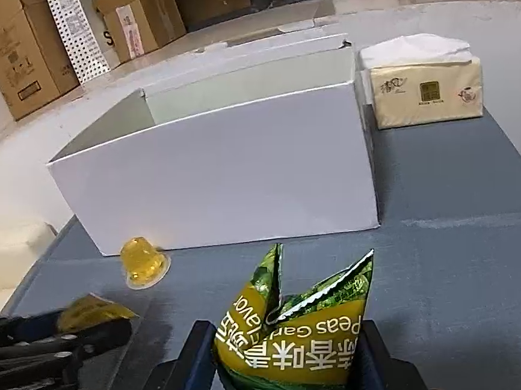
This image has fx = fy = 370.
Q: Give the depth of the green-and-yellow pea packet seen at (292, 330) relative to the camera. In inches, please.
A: I'd say 4.1 in.
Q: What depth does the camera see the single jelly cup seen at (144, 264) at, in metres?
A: The single jelly cup seen at (144, 264) sits about 0.306 m away.
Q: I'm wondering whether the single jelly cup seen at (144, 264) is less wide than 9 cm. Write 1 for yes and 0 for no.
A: 1
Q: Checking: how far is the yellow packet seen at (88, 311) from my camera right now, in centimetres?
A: Roughly 22.8 cm from the viewpoint.
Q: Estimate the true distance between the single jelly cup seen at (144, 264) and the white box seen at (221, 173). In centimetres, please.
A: About 10.8 cm apart.
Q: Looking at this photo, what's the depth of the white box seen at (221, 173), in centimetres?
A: It's roughly 27.3 cm from the lens.
